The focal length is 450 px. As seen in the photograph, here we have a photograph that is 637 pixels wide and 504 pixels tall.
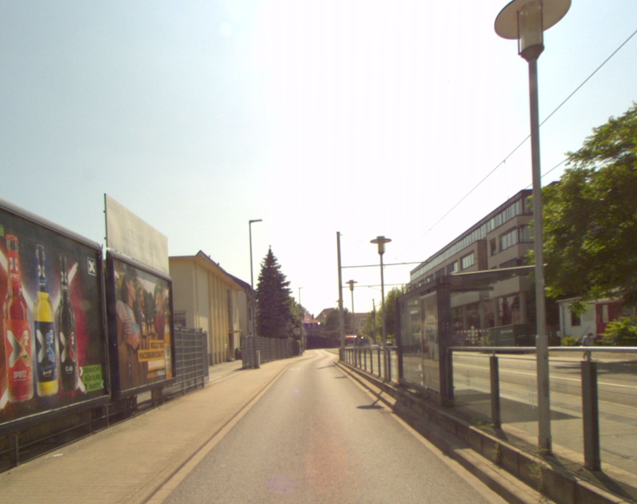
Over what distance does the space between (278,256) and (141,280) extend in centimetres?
4307

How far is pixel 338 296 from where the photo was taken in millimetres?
34946

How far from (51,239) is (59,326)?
4.14ft

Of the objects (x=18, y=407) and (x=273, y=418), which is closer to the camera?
(x=18, y=407)

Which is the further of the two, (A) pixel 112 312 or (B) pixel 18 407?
(A) pixel 112 312

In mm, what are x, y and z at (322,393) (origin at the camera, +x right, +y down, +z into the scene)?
(111, 4514, 13755)

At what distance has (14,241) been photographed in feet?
18.8

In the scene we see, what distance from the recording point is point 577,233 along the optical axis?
2537cm

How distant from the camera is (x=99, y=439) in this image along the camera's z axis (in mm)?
7154

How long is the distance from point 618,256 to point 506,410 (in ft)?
65.6

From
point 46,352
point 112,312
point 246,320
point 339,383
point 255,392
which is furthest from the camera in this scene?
point 246,320

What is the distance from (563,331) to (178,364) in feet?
125

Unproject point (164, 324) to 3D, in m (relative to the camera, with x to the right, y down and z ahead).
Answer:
(-3.91, 1.84, 11.06)

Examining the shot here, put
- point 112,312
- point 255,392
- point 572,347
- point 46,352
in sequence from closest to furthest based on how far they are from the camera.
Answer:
point 46,352, point 112,312, point 255,392, point 572,347

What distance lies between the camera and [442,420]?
6.92 m

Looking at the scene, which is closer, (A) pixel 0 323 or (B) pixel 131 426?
(A) pixel 0 323

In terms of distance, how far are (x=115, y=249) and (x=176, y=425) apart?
3676 millimetres

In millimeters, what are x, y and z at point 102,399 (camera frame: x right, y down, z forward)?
(-3799, 2544, 7363)

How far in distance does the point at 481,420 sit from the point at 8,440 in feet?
21.4

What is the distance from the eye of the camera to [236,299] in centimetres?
4509

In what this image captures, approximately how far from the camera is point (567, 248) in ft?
72.6

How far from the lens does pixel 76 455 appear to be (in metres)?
6.14

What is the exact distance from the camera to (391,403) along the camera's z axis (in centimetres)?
1052
